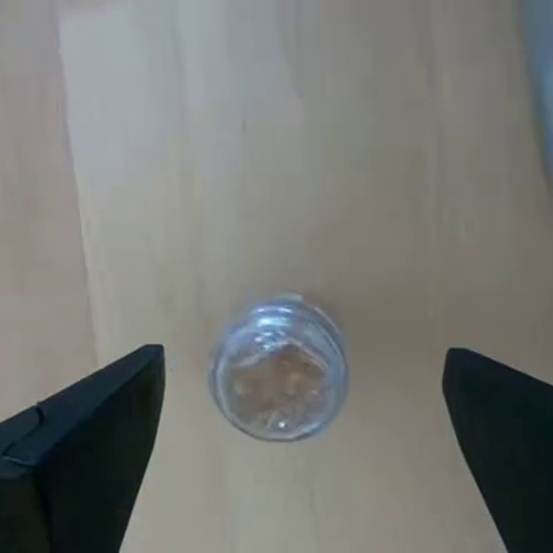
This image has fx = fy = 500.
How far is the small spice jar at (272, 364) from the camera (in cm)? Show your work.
Real size ≈ 3.6 cm
Edges: (226, 335), (339, 407)
Size in pixels = √((339 − 226)² + (407 − 335)²) = 134 px
Depth = focal length × real size ÷ size in pixels = 500 × 3.6 ÷ 134 = 13.4 cm
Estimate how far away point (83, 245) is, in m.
0.195
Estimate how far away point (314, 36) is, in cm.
18.3
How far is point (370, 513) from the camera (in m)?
0.187
